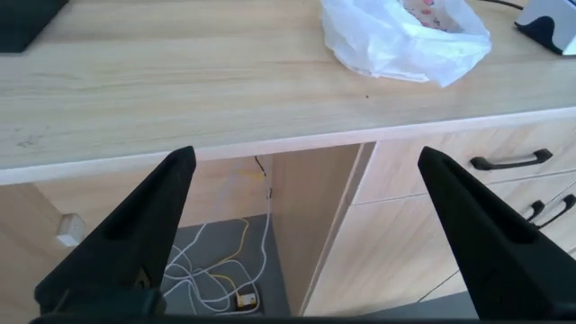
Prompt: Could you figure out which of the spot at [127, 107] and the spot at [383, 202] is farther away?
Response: spot at [383, 202]

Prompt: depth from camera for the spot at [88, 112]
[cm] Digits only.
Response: 29

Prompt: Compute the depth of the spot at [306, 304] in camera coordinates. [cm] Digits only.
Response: 78

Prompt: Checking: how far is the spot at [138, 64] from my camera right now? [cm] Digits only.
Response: 35

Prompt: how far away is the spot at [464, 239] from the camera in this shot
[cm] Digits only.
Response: 10

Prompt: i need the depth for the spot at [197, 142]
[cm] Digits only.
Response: 27

